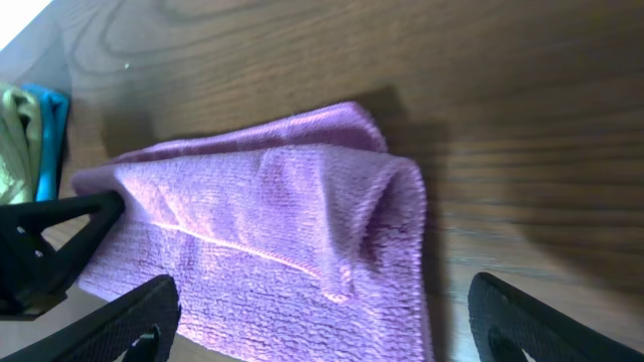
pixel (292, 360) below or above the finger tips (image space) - Below
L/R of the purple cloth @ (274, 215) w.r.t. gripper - Left
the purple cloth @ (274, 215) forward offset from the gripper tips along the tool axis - 6.4 cm
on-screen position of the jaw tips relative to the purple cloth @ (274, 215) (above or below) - Below
